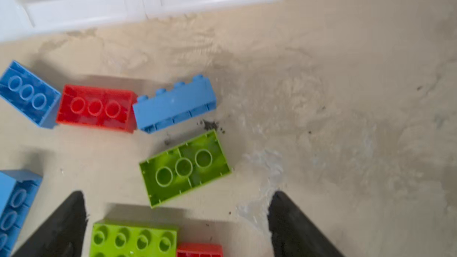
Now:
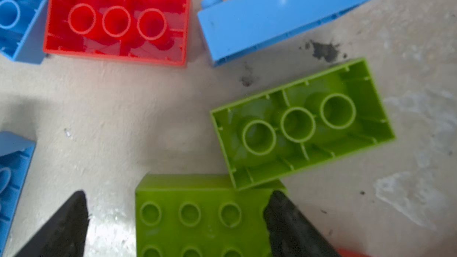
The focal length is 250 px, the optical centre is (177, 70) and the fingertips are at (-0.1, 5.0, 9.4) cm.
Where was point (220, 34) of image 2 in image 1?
[142, 116]
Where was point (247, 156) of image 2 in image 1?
[157, 187]
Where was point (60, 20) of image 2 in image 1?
[66, 105]
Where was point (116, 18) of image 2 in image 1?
[95, 105]
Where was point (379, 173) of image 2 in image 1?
[239, 200]
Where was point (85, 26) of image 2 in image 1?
[79, 109]
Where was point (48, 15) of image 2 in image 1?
[60, 103]
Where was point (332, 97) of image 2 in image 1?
[200, 151]
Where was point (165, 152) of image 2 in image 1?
[117, 184]
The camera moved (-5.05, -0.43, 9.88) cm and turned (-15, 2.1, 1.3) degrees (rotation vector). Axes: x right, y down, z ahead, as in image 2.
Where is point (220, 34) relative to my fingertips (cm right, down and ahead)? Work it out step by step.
In image 1: (142, 116)
Lens distortion: small
With the camera's turn undone = (142, 116) rotated by (15, -2.1, -1.3) degrees = (133, 51)
Shift in x = 133 - 220 = -87 px
Pixels from centre = 133 - 177 = -44 px
Depth = (focal length * move right - pixels from centre * move ahead) / shift = (250 * (-5.05) - (-44) * 9.88) / (-87) = (-1262.5 - (-434.72)) / (-87) = -827.78 / (-87) = 9.5 cm
Right of the camera ≈ 1.6 cm
Down from the camera ≈ -1.2 cm
From the fingertips = (right, down, depth) - fingertips = (1.6, -1.2, 9.5) - (-0.1, 5.0, 9.4) = (1.7, -6.2, 0.1) cm
Between the fingers? no
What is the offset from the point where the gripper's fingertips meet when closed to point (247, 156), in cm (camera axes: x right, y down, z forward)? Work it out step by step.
In image 1: (157, 187)
Lens distortion: small
With the camera's turn undone = (157, 187) rotated by (15, -2.1, -1.3) degrees = (151, 115)
Shift in x = 151 - 247 = -96 px
Pixels from centre = 151 - 177 = -26 px
Depth = (focal length * move right - pixels from centre * move ahead) / shift = (250 * (-5.05) - (-26) * 9.88) / (-96) = (-1262.5 - (-256.88)) / (-96) = -1005.62 / (-96) = 10.5 cm
Right of the camera ≈ 2.9 cm
Down from the camera ≈ 3.4 cm
From the fingertips = (right, down, depth) - fingertips = (2.9, 3.4, 10.5) - (-0.1, 5.0, 9.4) = (3.0, -1.6, 1.1) cm
Between the fingers? no
